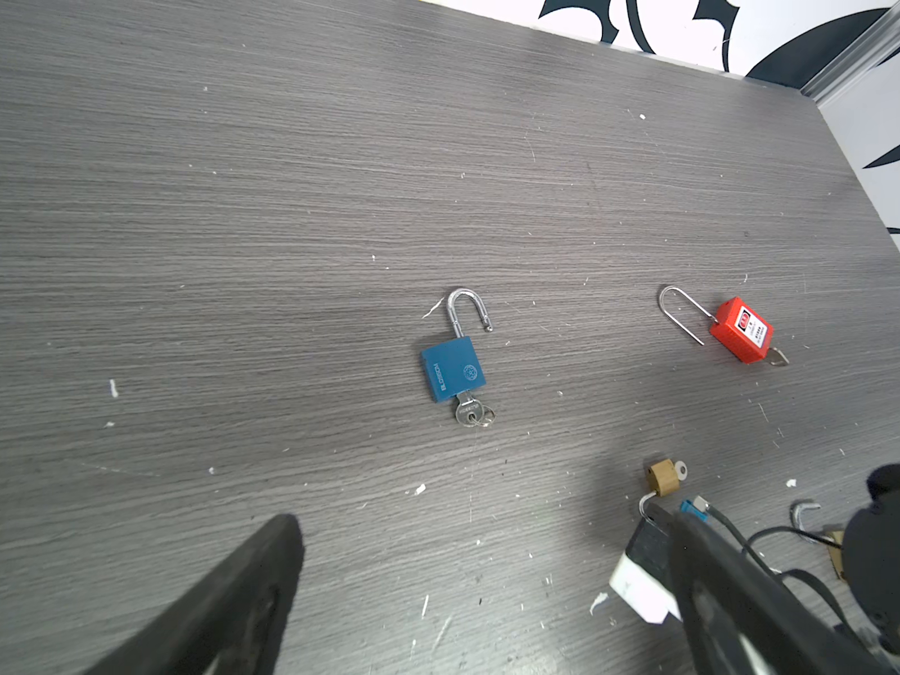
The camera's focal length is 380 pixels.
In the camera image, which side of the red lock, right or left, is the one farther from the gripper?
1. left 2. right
2
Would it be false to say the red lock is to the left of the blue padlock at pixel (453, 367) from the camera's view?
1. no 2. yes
2
